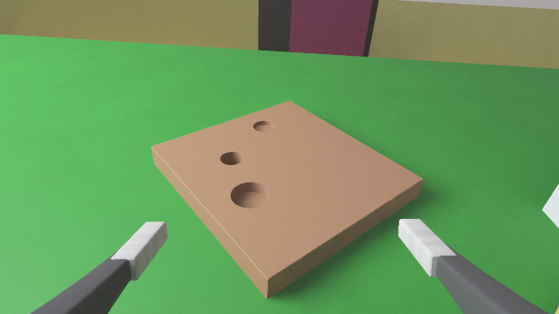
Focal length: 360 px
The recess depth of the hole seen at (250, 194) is 9 millimeters.
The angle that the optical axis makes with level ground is 35°.
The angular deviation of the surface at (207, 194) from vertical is 90°.
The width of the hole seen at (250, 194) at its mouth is 27 millimeters.
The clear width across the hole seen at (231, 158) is 18 millimeters.
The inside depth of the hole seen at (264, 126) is 4 millimeters.
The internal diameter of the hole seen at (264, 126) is 20 millimeters.
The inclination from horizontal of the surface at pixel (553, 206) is 90°.
